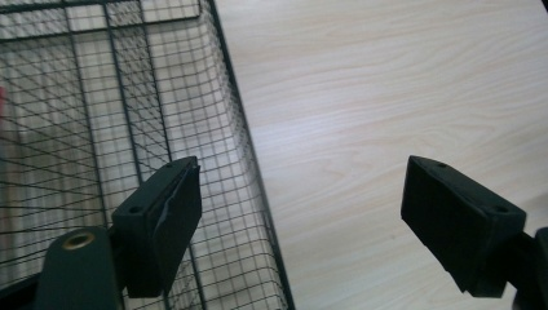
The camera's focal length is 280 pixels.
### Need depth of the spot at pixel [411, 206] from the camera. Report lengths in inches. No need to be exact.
Roughly 4 inches from the viewpoint.

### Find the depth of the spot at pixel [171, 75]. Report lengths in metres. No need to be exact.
I'd estimate 0.33 metres.

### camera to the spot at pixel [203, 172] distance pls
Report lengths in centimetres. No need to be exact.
Approximately 31 centimetres.

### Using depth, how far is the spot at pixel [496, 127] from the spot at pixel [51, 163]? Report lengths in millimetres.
About 551 millimetres, straight-line.

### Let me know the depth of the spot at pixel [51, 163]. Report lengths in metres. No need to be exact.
0.29 metres, roughly.

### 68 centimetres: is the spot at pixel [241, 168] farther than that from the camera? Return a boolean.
False

